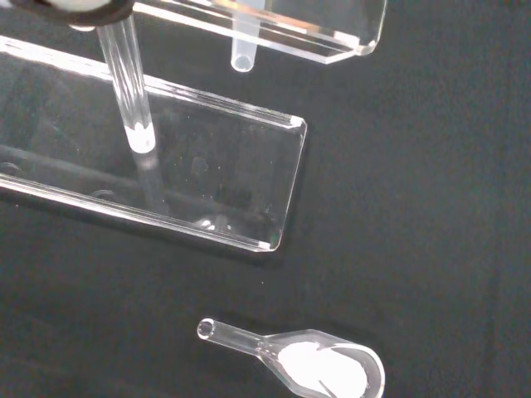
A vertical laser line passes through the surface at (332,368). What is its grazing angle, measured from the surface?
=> approximately 81 degrees
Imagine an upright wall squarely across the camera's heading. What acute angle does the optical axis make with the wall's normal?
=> approximately 68 degrees
